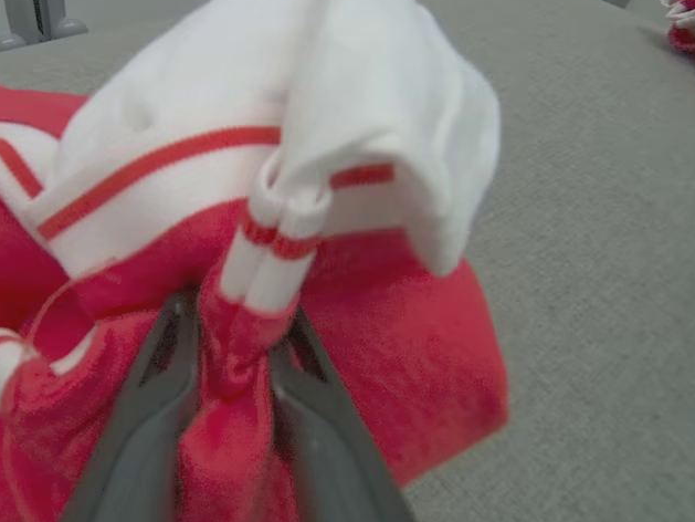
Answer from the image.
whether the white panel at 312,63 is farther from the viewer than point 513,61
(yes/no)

no

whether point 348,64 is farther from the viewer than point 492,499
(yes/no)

no

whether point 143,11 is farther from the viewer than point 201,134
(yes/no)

yes

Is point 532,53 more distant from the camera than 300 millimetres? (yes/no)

yes

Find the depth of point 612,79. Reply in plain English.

Looks like 433 millimetres.

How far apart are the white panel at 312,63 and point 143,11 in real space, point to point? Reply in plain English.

I'd say 616 millimetres.

